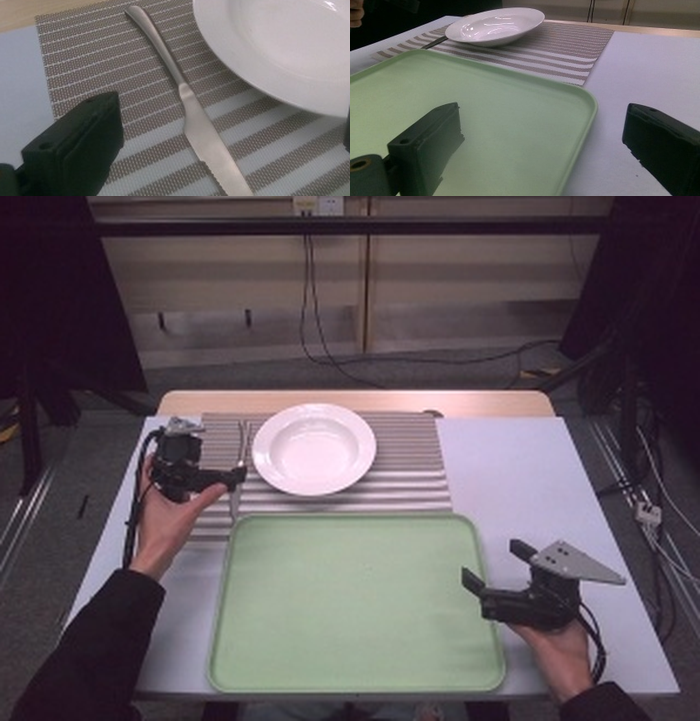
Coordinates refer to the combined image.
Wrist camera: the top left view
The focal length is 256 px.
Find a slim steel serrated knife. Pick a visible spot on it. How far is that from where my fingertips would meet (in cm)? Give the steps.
Where the fingertips would meet: at (229, 102), depth ≈ 11.4 cm
Slim steel serrated knife: at (194, 115), depth ≈ 18.7 cm
Forward = object depth - fingertip depth = 18.7 - 11.4 = 7.3 cm
Right of the fingertips ≈ -2.0 cm
Down from the fingertips ≈ 1.4 cm
Distance = √(forward² + right² + down²) = √(7.3² + (-2.0)² + 1.4²) = 7.7 cm
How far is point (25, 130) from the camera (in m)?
0.175
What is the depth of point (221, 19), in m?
0.203
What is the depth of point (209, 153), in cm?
17.2
